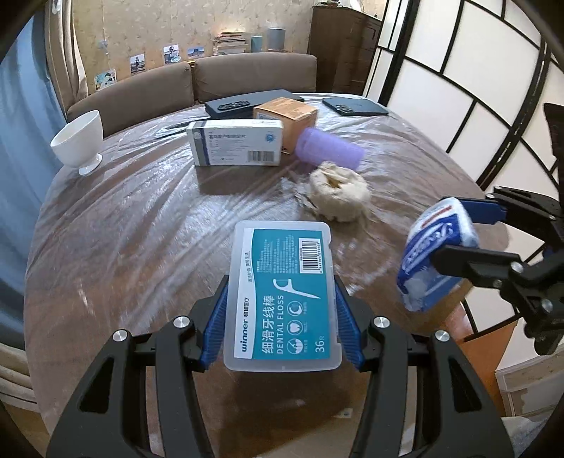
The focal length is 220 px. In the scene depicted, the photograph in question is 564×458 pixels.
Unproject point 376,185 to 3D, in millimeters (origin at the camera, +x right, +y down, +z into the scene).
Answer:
(103, -48, 212)

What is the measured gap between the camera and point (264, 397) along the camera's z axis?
99 mm

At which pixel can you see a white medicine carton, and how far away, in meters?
(236, 146), 0.190 meters

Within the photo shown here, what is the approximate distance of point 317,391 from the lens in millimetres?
102

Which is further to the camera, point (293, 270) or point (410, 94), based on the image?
point (410, 94)

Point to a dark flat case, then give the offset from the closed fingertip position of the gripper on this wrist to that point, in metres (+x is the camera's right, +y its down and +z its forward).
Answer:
(250,102), offset (-0.042, -0.223, 0.147)

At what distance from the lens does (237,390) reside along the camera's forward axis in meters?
0.099

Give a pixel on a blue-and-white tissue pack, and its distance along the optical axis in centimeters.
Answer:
(421, 263), 10.2 centimeters

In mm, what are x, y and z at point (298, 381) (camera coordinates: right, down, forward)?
(11, 89, 106)

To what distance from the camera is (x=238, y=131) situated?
6.99 inches

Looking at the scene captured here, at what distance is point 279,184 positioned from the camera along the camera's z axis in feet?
0.651

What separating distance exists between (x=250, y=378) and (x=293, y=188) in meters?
0.158

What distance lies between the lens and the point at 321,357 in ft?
0.262

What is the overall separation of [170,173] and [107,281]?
0.124m

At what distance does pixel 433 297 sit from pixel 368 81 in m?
1.759

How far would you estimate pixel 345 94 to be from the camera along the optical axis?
0.391 meters

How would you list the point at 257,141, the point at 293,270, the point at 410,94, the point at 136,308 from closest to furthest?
the point at 293,270 < the point at 136,308 < the point at 257,141 < the point at 410,94

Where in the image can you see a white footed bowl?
(79, 141)

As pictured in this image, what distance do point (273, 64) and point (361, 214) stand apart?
1.512 m

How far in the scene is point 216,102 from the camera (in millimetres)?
278

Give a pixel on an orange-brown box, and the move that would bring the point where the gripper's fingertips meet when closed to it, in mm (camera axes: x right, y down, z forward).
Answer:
(285, 112), offset (7, -156, 70)

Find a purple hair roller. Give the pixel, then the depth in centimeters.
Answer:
[328, 148], 19.8 centimeters

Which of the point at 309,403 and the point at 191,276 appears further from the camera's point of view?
the point at 191,276
